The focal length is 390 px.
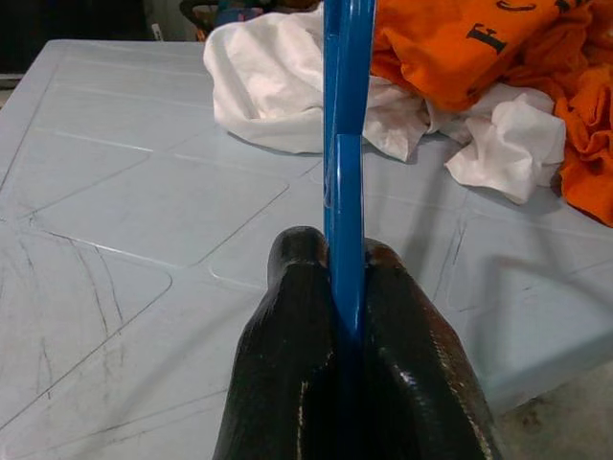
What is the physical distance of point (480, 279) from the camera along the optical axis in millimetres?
202

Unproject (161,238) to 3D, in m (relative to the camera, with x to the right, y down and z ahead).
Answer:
(-0.083, 0.005, 0.215)

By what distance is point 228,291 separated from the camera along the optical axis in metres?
0.184

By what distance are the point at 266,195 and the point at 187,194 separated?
0.172ft

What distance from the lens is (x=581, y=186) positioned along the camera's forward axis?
9.98 inches

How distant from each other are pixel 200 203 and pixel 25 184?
0.118m

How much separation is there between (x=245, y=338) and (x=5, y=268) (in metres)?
0.180

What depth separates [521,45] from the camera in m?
0.266

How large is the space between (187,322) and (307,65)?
199 mm

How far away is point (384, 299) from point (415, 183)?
222 millimetres

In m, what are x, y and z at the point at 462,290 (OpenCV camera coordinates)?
(0.076, 0.031, 0.194)

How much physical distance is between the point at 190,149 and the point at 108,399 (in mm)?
223

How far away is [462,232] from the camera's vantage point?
0.234 meters

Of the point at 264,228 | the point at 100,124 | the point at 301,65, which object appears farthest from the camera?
the point at 100,124

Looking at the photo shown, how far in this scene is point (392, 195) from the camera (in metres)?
0.267

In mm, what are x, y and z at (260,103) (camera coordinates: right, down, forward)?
(-38, -93, 291)

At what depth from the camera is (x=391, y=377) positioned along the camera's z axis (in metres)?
0.058

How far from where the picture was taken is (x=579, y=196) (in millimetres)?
253

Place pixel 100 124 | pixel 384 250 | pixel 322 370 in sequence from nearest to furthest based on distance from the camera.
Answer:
pixel 322 370
pixel 384 250
pixel 100 124

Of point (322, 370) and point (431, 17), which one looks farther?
point (431, 17)

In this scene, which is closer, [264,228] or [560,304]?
[560,304]

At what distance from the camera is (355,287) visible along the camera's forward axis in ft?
0.231

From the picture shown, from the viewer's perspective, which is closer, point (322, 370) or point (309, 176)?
point (322, 370)
